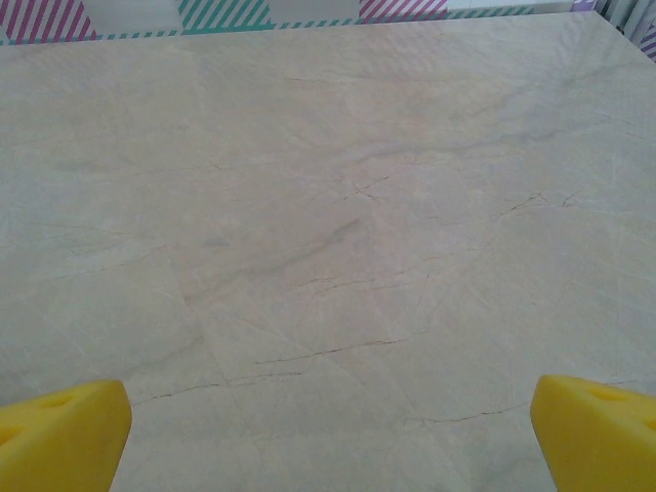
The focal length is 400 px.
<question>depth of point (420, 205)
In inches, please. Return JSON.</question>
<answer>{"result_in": 8.6}</answer>
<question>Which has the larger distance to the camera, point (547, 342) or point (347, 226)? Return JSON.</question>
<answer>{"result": "point (347, 226)"}</answer>
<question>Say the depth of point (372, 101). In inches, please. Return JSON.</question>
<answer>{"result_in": 11.2}</answer>
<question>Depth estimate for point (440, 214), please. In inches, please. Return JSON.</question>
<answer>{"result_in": 8.4}</answer>
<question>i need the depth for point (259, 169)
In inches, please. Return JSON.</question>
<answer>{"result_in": 9.5}</answer>
